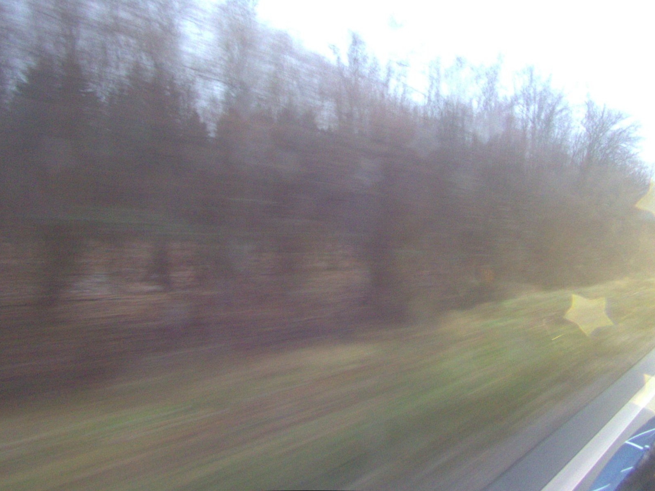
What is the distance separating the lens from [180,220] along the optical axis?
5.38m

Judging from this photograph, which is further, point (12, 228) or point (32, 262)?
point (32, 262)

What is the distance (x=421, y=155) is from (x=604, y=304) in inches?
227

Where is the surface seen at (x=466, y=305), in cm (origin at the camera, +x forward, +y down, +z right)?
(1156, 160, 388)

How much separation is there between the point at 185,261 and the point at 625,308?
32.6ft

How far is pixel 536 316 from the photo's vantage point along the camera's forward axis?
911cm

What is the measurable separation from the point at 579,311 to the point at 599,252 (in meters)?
12.6

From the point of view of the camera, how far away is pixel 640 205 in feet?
101

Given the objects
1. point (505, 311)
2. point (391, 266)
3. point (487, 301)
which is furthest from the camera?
point (487, 301)

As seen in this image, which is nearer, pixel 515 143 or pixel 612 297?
pixel 612 297

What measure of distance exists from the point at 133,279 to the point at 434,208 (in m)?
8.34

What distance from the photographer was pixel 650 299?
1138 centimetres

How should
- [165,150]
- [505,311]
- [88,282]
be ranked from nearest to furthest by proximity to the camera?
[88,282], [165,150], [505,311]

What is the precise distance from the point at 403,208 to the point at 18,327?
9.93 meters

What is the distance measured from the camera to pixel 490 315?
9.70 metres

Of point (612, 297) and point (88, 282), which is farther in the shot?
point (612, 297)

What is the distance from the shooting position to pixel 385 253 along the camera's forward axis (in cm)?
1049

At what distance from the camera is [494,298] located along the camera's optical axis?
1262 cm

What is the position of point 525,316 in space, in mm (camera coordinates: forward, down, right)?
(8947, 1477, 4247)

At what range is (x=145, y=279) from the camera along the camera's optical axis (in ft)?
19.5

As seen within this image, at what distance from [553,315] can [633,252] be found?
23.4 metres

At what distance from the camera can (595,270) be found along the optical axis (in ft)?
61.5

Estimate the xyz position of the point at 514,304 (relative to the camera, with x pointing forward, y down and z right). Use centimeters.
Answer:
(1063, 145, 478)
